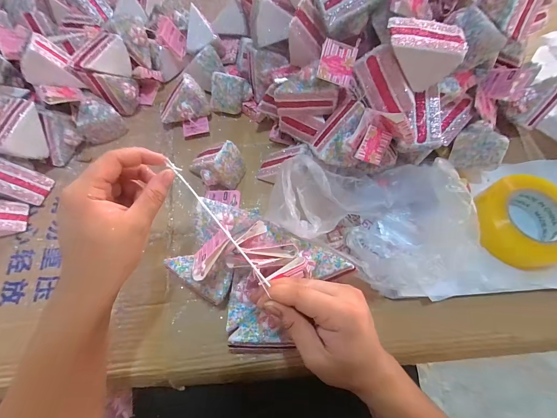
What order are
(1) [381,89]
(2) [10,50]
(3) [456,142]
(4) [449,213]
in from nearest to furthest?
1. (4) [449,213]
2. (1) [381,89]
3. (3) [456,142]
4. (2) [10,50]

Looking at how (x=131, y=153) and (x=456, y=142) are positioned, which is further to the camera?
(x=456, y=142)

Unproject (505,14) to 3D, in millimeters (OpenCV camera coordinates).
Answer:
(267, -228, 315)

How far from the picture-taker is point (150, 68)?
501mm

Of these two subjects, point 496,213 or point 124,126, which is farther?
point 124,126

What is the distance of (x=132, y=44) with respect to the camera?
0.473 m

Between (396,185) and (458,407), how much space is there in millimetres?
995

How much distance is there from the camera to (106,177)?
23.6 centimetres

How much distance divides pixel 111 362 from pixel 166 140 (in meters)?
0.355

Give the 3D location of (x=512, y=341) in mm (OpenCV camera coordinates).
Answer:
(299, 170, 343)

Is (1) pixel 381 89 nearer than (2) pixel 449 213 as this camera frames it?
No

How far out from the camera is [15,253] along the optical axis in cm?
41.1

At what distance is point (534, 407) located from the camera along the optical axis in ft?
2.888

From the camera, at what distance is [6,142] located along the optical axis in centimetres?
40.0

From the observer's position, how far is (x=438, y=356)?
1.278 ft

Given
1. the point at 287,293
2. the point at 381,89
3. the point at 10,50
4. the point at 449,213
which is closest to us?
the point at 287,293

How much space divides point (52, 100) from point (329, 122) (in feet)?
1.429

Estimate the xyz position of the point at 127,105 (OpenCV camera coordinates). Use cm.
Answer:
(-27.8, -19.1, 49.4)

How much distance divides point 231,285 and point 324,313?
0.508 ft

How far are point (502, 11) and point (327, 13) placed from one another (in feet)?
0.671

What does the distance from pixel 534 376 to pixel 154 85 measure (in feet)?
4.498

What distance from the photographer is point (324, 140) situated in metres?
0.380

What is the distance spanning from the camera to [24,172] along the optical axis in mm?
431
